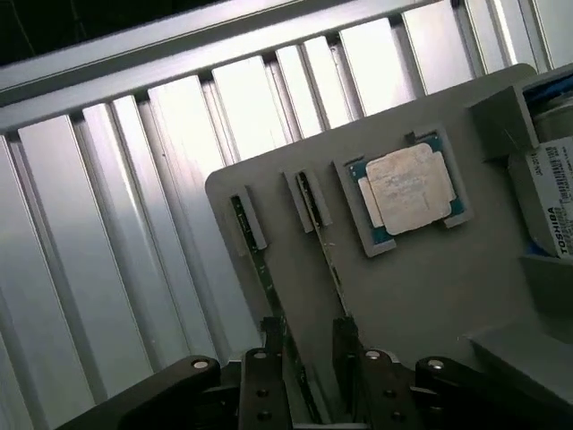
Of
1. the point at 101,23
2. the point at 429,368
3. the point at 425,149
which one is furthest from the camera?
the point at 101,23

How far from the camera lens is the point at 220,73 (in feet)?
0.682

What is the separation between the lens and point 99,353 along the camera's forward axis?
8.21 inches

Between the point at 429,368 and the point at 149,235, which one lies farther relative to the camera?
the point at 149,235

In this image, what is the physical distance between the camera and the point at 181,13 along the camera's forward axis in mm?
207

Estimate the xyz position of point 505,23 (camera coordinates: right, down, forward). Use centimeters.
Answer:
(13.4, -11.9, 21.2)

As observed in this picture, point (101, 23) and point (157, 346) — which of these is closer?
point (157, 346)

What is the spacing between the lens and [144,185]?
0.685 feet

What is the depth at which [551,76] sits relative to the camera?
16.6 cm

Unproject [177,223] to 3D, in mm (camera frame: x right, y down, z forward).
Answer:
(-64, 3, 211)

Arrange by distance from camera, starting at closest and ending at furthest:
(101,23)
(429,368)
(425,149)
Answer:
1. (429,368)
2. (425,149)
3. (101,23)

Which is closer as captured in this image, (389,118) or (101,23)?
(389,118)

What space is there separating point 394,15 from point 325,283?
166 millimetres

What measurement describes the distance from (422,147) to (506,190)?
6.2 cm

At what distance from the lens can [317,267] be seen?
0.671 ft

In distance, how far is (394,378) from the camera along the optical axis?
9.4 centimetres

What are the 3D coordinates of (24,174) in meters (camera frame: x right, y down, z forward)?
(-0.155, -0.027, 0.207)

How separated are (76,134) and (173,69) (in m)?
0.070

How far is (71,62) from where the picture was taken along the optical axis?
0.669 feet

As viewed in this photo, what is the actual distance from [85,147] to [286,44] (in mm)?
136

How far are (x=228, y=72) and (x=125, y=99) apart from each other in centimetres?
6.3

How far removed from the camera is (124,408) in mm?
79
